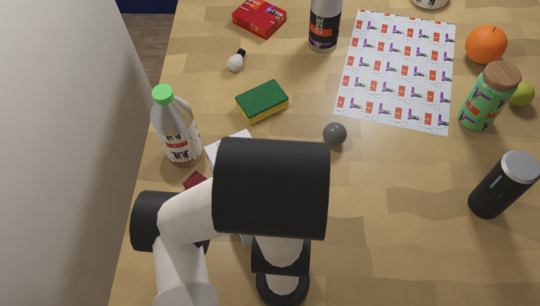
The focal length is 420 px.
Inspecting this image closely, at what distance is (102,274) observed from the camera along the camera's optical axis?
1.027 meters

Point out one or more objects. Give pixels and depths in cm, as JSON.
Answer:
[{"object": "ball", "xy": [523, 94], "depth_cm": 75.6}, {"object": "bulb", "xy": [236, 60], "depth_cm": 83.1}, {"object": "box", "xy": [259, 18], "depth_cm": 89.4}]

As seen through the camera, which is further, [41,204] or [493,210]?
[41,204]

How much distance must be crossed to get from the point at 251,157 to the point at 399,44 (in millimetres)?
736

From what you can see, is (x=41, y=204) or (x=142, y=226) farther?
(x=41, y=204)

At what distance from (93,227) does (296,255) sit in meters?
0.700

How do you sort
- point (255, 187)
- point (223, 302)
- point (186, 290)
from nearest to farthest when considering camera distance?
point (255, 187) < point (186, 290) < point (223, 302)

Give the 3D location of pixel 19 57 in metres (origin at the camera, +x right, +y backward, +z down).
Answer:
(-0.415, -0.697, -0.159)

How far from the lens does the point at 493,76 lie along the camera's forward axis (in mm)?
665

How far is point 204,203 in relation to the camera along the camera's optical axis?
11.51 inches

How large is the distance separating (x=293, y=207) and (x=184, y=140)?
0.471m

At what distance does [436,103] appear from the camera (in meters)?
0.797

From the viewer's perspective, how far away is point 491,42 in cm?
78.9

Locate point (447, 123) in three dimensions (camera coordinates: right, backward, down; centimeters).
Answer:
(32.6, -77.3, -5.4)

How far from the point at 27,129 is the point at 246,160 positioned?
63.2cm

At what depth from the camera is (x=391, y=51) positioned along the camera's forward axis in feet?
2.851

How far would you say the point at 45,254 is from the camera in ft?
2.570

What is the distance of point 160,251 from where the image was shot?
14.80 inches
